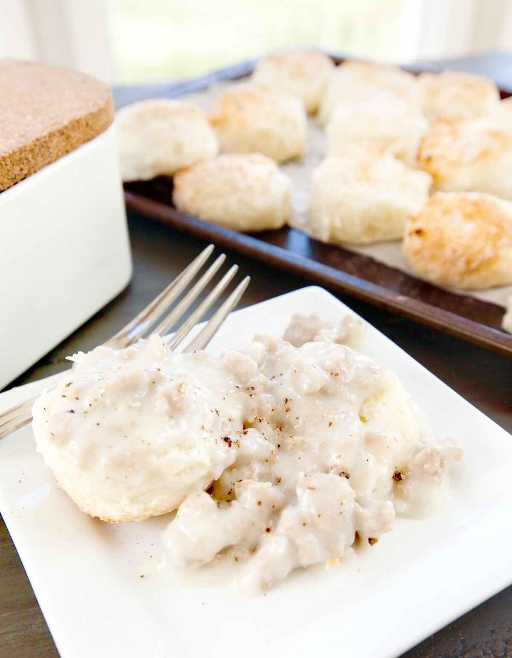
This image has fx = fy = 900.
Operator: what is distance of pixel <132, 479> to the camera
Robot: 23.8 cm
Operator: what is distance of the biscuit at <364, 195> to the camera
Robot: 38.0 cm
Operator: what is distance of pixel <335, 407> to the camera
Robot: 25.8 cm
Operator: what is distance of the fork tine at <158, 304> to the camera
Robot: 30.9 cm
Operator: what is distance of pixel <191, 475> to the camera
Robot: 24.1 cm
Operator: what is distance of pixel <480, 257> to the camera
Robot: 34.7 cm
